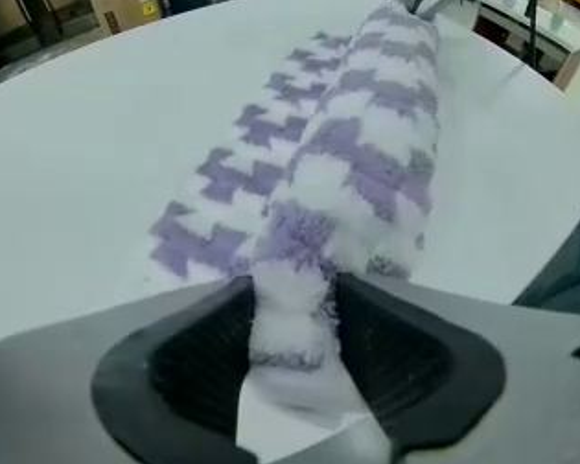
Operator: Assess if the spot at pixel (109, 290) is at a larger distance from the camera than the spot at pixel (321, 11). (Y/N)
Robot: N
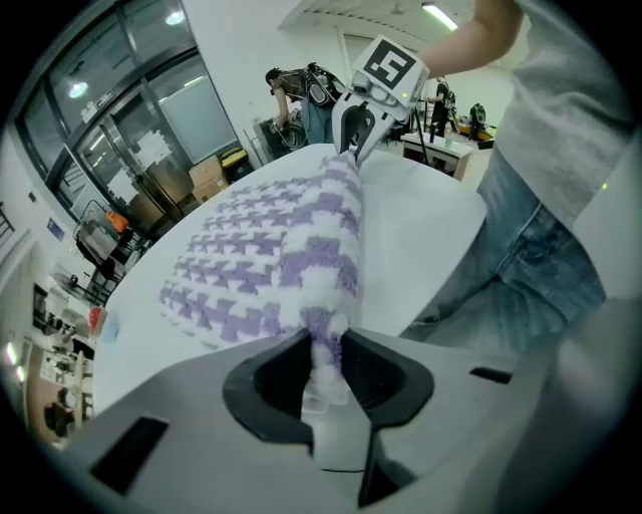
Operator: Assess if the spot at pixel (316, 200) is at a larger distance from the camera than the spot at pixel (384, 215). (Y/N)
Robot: N
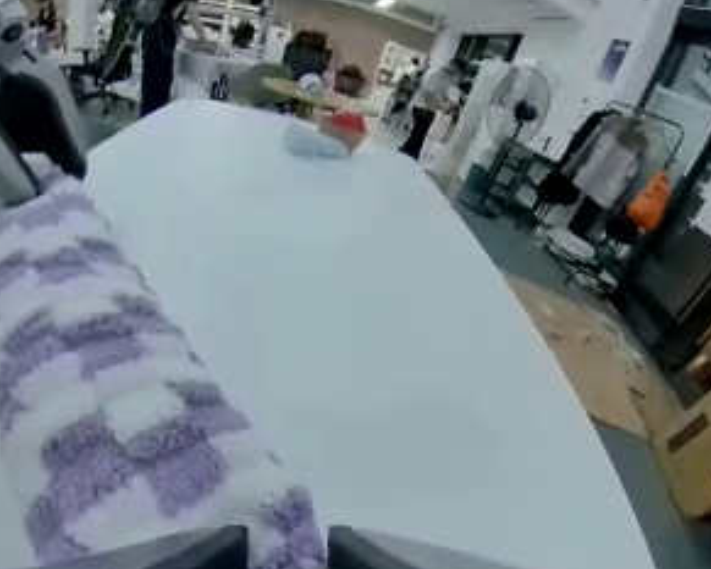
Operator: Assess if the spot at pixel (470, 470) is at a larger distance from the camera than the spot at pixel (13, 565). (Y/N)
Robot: Y
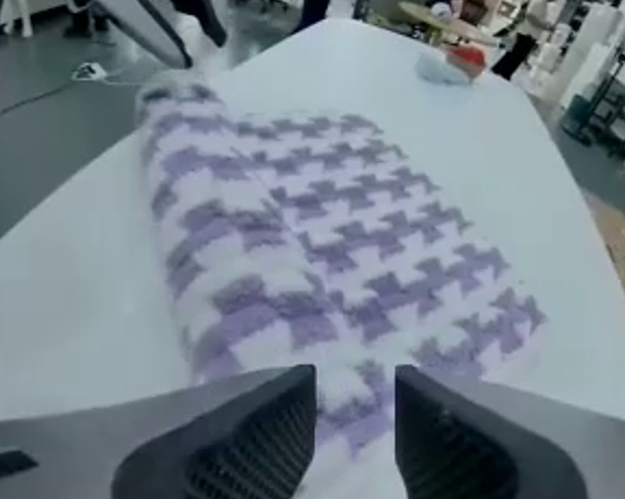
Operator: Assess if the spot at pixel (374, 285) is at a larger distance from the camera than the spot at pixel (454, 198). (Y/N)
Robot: N
